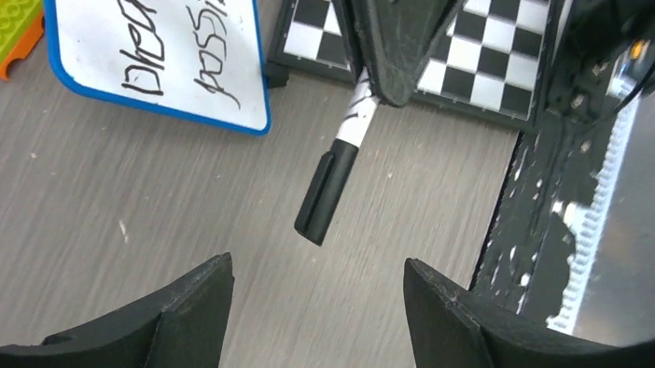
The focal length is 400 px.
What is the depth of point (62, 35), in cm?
25.7
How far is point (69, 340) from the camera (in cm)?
7.2
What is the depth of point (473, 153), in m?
0.47
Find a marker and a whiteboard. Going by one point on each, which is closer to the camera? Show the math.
Marker: pixel (330, 176), depth ≈ 15.3 cm
Whiteboard: pixel (157, 50), depth ≈ 31.9 cm
Comparison: 15.3 < 31.9
Closer: marker
